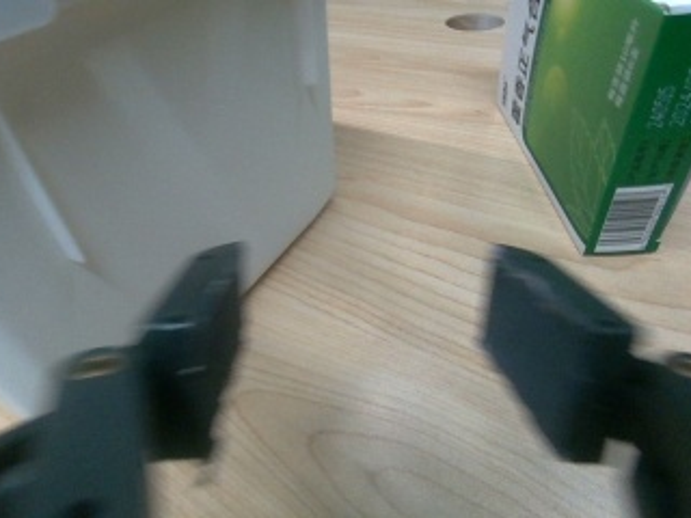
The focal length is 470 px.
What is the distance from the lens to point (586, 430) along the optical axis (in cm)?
7.6

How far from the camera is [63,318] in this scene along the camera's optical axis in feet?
0.370

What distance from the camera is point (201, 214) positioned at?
0.480ft

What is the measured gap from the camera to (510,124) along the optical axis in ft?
0.891

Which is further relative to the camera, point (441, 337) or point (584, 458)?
point (441, 337)

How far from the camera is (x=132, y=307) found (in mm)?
132

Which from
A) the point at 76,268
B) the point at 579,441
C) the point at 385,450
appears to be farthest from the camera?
the point at 385,450

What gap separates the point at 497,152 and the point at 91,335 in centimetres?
21.6

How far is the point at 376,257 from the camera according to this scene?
202 mm

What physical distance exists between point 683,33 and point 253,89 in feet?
0.413

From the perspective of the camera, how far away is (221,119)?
14.1 cm

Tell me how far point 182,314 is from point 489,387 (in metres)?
0.115

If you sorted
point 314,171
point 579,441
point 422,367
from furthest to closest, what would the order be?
1. point 314,171
2. point 422,367
3. point 579,441

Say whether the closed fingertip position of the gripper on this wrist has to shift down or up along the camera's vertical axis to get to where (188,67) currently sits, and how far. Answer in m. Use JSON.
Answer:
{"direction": "up", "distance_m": 0.060}

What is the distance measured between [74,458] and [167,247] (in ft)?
0.312

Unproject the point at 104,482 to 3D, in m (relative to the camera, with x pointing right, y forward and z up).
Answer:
(-0.025, 0.046, -0.023)

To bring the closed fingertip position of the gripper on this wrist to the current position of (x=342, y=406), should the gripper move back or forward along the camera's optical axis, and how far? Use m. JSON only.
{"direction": "forward", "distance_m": 0.038}

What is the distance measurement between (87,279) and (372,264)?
4.47 inches

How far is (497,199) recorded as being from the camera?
0.226m

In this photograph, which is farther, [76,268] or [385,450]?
[385,450]

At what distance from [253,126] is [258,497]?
11.5 cm

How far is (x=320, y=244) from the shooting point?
21.0 centimetres

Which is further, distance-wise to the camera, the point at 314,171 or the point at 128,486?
the point at 314,171

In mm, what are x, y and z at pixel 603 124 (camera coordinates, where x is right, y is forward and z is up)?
(91, 171, 48)

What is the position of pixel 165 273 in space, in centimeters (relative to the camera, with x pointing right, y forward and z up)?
(-5.5, 13.9, -0.4)

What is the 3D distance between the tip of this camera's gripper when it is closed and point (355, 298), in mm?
73

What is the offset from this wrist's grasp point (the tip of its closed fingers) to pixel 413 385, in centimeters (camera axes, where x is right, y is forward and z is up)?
(2.0, 4.3, -3.3)
